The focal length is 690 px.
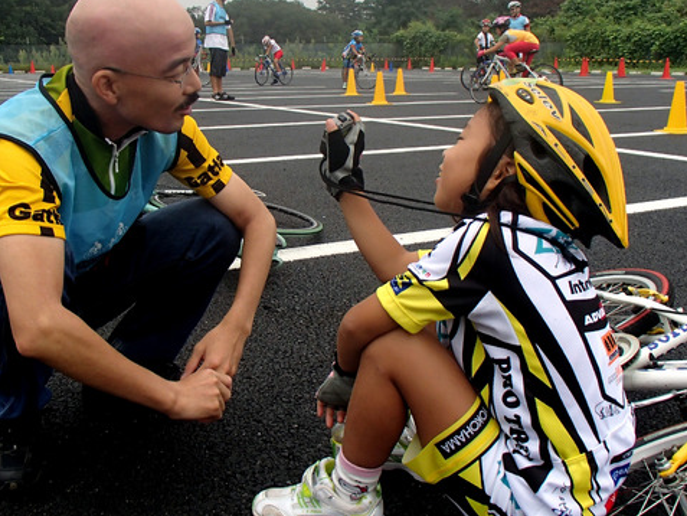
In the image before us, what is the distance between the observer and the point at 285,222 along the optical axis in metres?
4.05

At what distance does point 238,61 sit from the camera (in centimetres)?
3831

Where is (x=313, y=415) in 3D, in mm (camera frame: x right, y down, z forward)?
(-95, 489, 2153)

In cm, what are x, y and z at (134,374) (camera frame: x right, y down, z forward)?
(-45, 25, 147)

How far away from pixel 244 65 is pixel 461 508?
36722 millimetres

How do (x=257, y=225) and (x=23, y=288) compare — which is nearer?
(x=23, y=288)

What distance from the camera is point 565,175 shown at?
1.37 meters

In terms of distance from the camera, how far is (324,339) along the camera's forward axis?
2.66 metres

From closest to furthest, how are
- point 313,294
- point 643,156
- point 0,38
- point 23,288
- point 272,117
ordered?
point 23,288
point 313,294
point 643,156
point 272,117
point 0,38

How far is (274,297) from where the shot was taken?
3047 millimetres

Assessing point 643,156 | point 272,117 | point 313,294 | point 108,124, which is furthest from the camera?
point 272,117

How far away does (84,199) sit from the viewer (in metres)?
1.72

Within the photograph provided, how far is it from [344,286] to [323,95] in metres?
11.5

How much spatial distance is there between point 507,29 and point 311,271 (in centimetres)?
1223

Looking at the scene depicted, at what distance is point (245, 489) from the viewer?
1.82 meters

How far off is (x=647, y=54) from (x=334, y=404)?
112ft

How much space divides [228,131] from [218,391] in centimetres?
684

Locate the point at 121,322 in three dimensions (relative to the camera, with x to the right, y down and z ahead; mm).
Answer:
(-700, 201, 2162)

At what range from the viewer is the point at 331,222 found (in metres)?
4.19

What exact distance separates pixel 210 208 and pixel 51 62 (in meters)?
39.4

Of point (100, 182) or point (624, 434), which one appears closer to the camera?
point (624, 434)

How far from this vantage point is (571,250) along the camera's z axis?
4.73 feet

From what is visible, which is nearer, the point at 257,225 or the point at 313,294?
the point at 257,225
